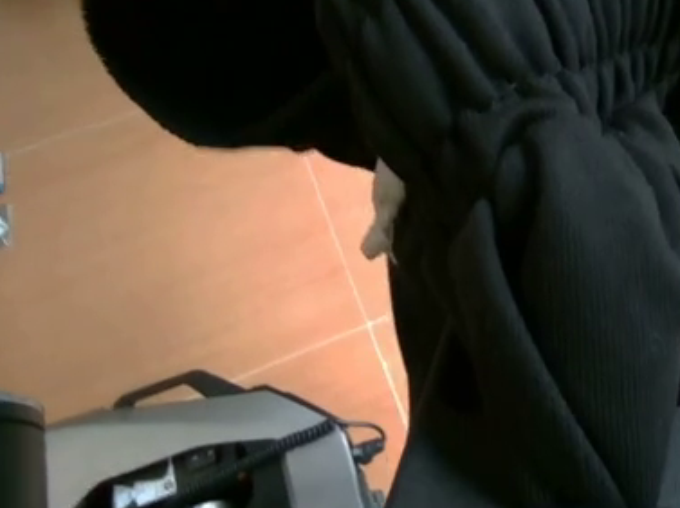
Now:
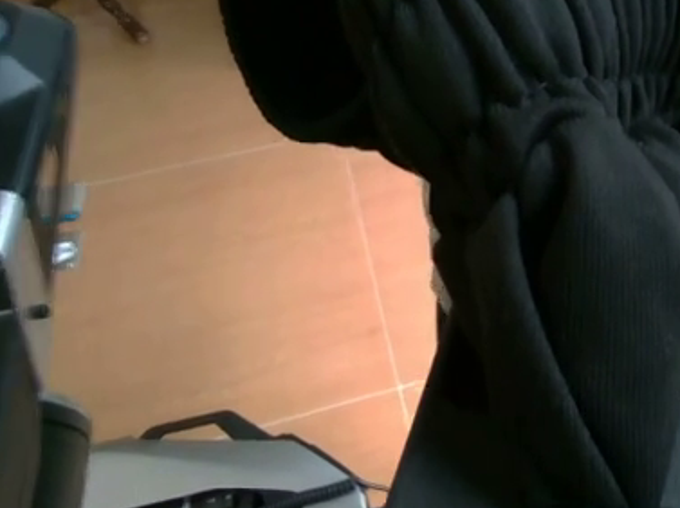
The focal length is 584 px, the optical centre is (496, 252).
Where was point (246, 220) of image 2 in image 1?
[185, 173]
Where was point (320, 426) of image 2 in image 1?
[292, 371]
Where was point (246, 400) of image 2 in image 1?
[214, 357]
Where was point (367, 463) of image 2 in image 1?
[344, 402]
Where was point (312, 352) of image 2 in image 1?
[275, 300]
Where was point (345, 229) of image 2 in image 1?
[291, 171]
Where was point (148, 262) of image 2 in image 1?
[89, 229]
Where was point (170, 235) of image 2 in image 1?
[106, 198]
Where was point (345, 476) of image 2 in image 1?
[323, 418]
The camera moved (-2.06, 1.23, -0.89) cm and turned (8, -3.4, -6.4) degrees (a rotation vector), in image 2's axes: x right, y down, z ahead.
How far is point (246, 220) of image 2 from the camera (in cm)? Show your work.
Same point in image 1: (185, 173)
Lens distortion: small
Corrected for the turn = (185, 173) rotated by (-8, 3.4, 6.4) degrees = (237, 225)
Parallax in x = 237 - 246 = -9 px, too small to triangulate
Estimated depth: about 152.0 cm
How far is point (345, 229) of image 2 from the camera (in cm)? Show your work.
Same point in image 1: (291, 171)
Lens distortion: small
Corrected for the turn = (291, 171) rotated by (-8, 3.4, 6.4) degrees = (337, 234)
Parallax in x = 337 - 345 = -8 px, too small to triangulate
Estimated depth: about 150.4 cm
